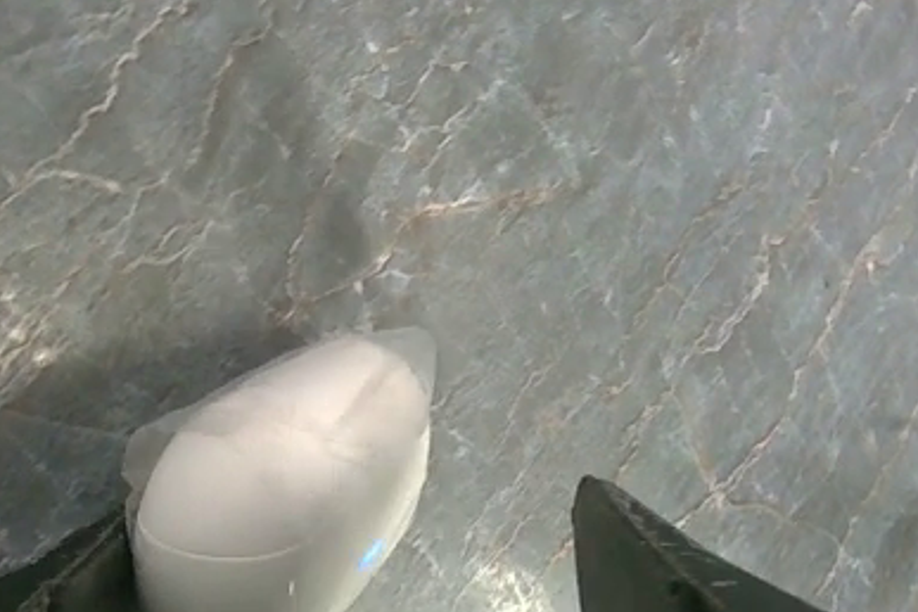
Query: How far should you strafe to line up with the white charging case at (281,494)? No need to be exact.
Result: Left by 1 cm
